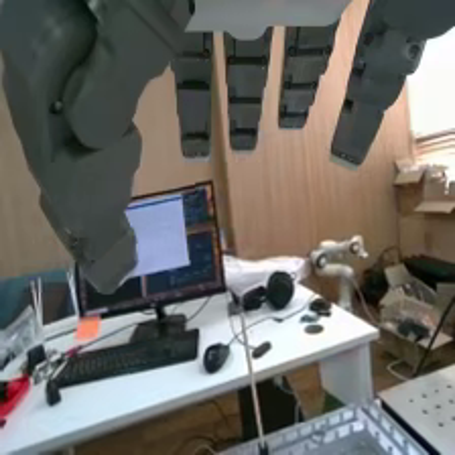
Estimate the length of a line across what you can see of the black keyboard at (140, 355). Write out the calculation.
Real span ~ 44.7 cm
Edge pixels: (56, 373), (198, 344)
Span in the image = sqrt((198 - 56)**2 + (373 - 344)**2) = 145 px
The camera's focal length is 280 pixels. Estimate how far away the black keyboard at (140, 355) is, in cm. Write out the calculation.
Depth = focal length * real span / span in the image = 280 * 44.7 / 145 = 86.3 cm
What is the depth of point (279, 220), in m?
2.75
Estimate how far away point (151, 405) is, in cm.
66.7
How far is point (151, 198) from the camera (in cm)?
105.0
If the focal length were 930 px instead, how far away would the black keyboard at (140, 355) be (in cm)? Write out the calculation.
Depth = focal length * real span / span in the image = 930 * 44.7 / 145 = 286.7 cm
